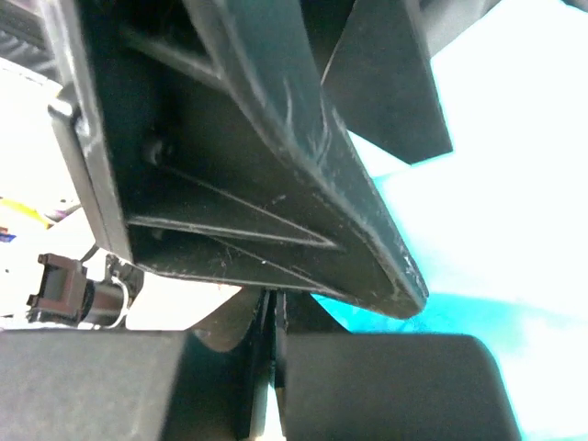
1. What depth does the camera see pixel <209, 108> at?
Approximately 2.5 inches.
2. Quick one: depth of pixel <288, 279>?
Maybe 3.9 inches.
3. Quick one: depth of pixel <221, 230>?
3.1 inches, roughly.
4. For this image, is pixel <404, 105> less than 3 inches away from the camera? (Y/N)
N
5. How far does the camera sit from pixel <333, 247>?
Approximately 3.4 inches.
6. What is the depth value of pixel <427, 15>?
It's 12.1 inches away.
7. I'd like the distance from the camera to pixel <443, 286>.
That's 9.2 inches.
